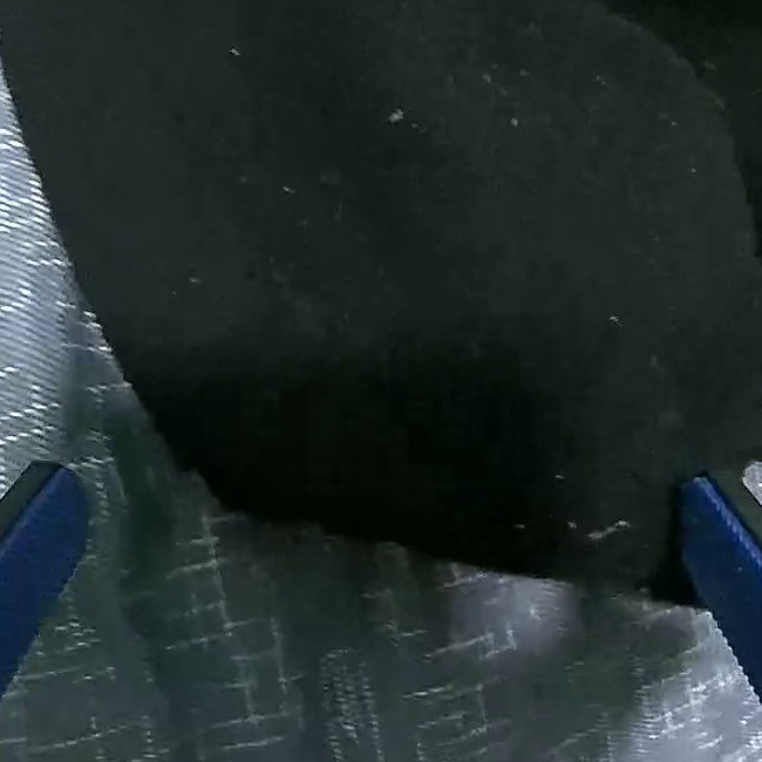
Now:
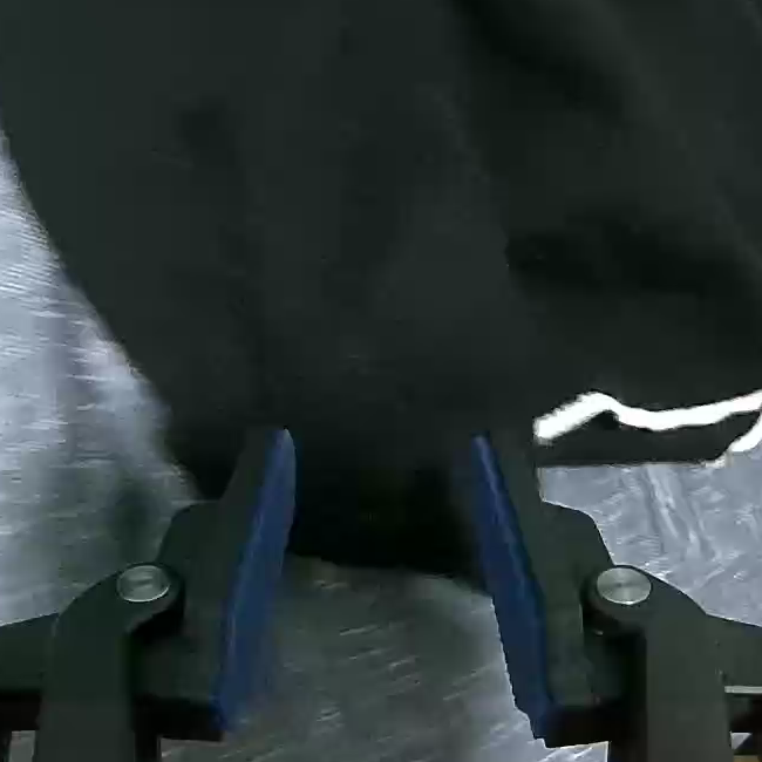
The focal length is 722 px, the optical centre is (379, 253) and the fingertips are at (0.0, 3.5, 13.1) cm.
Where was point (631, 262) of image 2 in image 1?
out of view
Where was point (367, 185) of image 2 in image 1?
[489, 104]
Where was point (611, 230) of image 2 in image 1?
out of view
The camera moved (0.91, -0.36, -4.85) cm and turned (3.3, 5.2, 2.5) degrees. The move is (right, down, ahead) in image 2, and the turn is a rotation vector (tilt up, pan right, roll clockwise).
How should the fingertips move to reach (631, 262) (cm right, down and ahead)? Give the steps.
Same point in image 1: out of view, so can't triangulate
Depth by eye: about 22.3 cm
Right of the camera: about 8.1 cm
Down from the camera: about 0.3 cm
From the fingertips = (right, down, depth) - fingertips = (8.1, 0.3, 22.3) - (0.0, 3.5, 13.1) = (8.1, -3.2, 9.2) cm
If I closed now, would that point be between the fingertips? no
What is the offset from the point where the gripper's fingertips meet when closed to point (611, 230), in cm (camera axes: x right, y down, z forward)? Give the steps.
Same point in image 1: out of view, so can't triangulate
Depth by eye: about 22.2 cm
Right of the camera: about 7.4 cm
Down from the camera: about -0.7 cm
From the fingertips = (right, down, depth) - fingertips = (7.4, -0.7, 22.2) - (0.0, 3.5, 13.1) = (7.4, -4.2, 9.1) cm
If I closed now, would that point be between the fingertips? no
